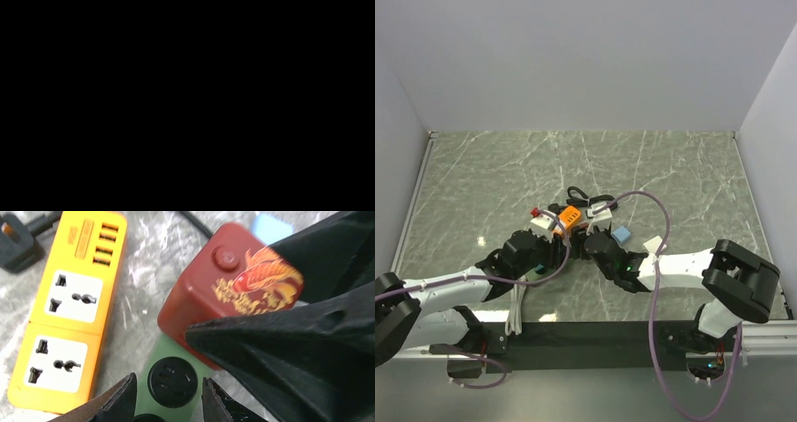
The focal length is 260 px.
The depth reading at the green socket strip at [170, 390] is 19 centimetres.
